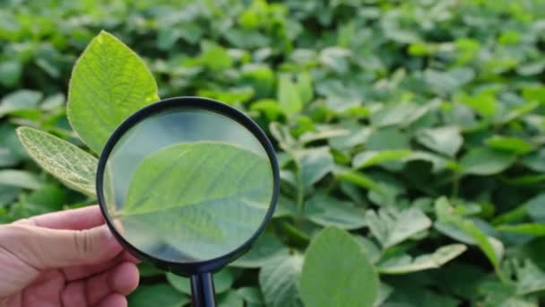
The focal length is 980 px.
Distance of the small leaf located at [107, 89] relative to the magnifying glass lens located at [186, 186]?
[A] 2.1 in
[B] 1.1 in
A
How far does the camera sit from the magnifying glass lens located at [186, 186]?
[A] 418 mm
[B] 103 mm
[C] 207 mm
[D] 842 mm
A
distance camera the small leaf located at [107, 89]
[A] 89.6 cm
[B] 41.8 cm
B
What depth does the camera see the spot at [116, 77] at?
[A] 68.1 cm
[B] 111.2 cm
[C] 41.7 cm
C
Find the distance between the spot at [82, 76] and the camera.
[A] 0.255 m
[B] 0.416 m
B
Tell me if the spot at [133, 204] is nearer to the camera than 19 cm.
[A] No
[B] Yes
A
